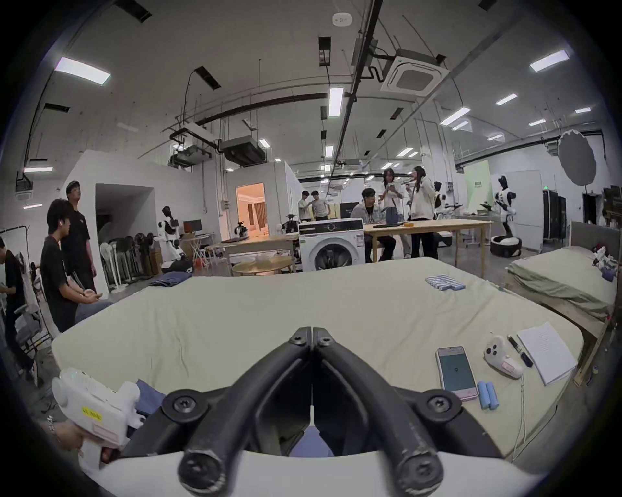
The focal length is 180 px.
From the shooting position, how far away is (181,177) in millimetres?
4755

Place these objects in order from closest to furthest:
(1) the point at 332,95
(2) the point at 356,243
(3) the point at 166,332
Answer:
(3) the point at 166,332, (2) the point at 356,243, (1) the point at 332,95

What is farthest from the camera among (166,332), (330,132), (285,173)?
(330,132)

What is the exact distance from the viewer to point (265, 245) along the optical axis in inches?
68.06

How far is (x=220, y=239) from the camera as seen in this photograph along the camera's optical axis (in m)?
5.92

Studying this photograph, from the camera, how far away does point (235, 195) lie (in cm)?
636.7

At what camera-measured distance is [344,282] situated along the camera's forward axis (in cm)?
90.5

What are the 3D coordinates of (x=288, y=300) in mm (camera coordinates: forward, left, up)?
(766, 98, -223)

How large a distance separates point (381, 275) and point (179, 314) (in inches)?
39.15

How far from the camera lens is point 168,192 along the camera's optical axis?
4.22 meters

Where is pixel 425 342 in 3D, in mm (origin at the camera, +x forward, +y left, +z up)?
(387, -305, -249)

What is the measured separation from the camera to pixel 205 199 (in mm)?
5694

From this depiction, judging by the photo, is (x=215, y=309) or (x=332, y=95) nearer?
(x=215, y=309)

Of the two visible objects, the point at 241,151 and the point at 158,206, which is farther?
the point at 241,151

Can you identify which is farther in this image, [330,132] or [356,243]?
[330,132]

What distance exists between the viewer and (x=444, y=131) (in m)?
4.77

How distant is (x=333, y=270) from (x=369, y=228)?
86.8 centimetres

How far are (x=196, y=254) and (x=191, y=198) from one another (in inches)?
87.88

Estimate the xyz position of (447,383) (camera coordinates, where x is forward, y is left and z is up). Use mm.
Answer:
(240, -281, -278)

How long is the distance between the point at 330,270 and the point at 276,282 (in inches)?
13.32

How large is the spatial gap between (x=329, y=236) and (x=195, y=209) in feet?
18.98

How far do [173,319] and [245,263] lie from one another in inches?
63.14

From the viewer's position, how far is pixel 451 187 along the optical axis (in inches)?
198.18
